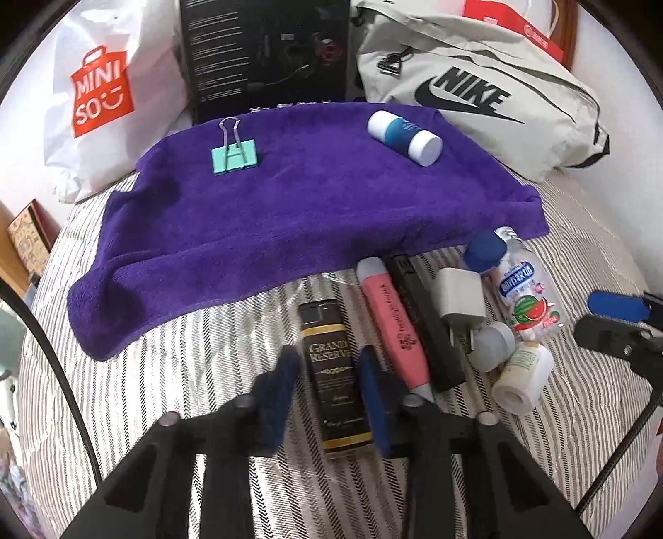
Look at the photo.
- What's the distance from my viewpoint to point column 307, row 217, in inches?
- Approximately 6.8 inches
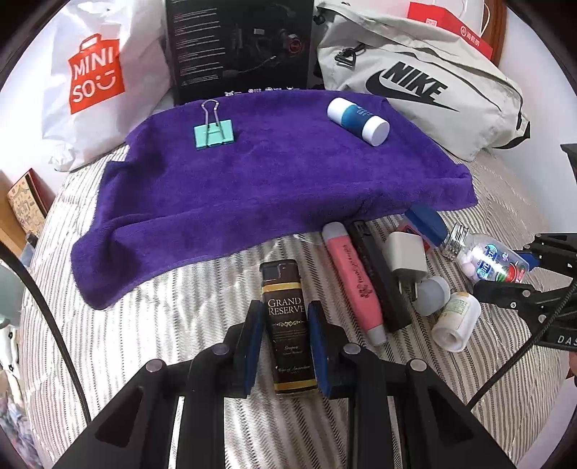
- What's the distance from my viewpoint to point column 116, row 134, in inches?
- Approximately 8.3 inches
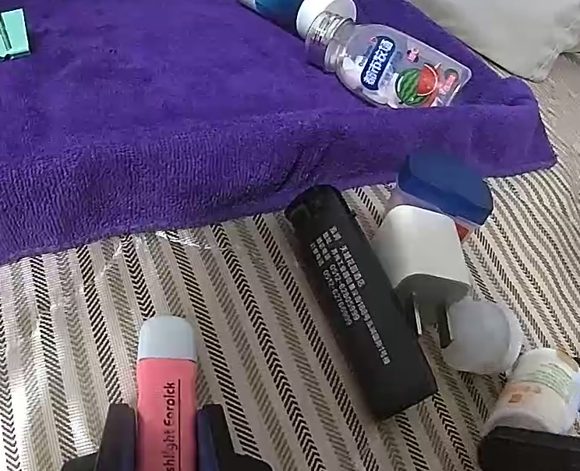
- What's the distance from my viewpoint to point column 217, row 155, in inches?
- Approximately 5.6 inches
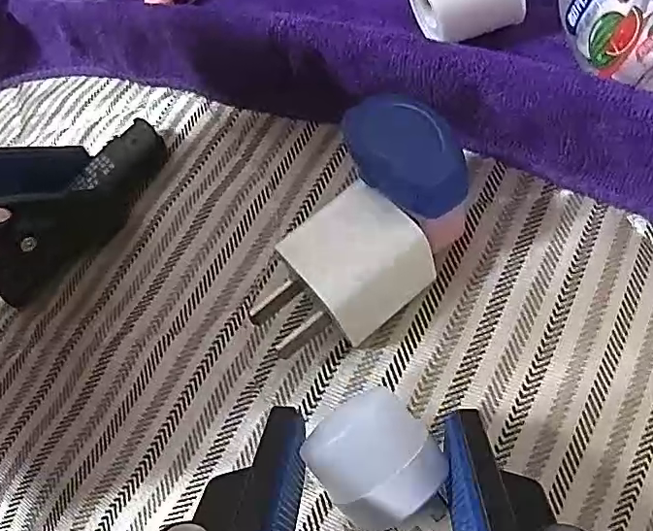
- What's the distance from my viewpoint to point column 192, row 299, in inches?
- Approximately 6.7 inches
